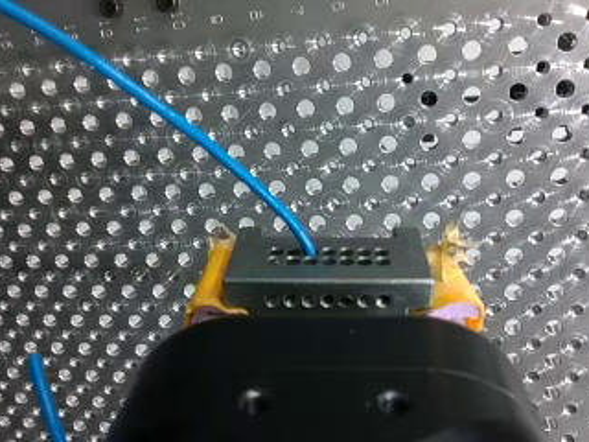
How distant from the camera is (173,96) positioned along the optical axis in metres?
0.294

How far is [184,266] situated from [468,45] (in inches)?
7.65

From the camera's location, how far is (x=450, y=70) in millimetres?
257

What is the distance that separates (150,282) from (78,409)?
0.390ft

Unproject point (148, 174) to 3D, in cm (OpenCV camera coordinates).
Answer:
(-8.1, -2.6, 31.3)

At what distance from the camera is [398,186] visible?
0.280 m

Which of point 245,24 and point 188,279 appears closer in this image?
point 245,24

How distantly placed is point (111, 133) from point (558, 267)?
0.810 feet

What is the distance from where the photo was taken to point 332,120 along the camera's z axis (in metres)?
0.278

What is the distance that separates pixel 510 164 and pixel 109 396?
0.289 metres

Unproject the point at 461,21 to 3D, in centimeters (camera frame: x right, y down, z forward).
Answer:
(7.6, -9.1, 24.8)

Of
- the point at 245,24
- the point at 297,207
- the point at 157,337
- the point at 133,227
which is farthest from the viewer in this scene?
the point at 157,337

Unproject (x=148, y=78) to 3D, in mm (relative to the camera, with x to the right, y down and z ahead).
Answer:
(-76, -74, 294)

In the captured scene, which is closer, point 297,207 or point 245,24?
point 245,24

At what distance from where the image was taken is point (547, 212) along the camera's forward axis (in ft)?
0.871

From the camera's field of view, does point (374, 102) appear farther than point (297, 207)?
No

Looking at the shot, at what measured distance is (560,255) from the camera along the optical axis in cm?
27.0

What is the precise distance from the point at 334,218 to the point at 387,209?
0.029 metres

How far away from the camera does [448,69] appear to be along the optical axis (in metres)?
0.256

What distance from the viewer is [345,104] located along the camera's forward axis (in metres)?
0.273

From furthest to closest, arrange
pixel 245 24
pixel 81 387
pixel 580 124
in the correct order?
1. pixel 81 387
2. pixel 245 24
3. pixel 580 124

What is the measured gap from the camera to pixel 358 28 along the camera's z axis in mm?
261
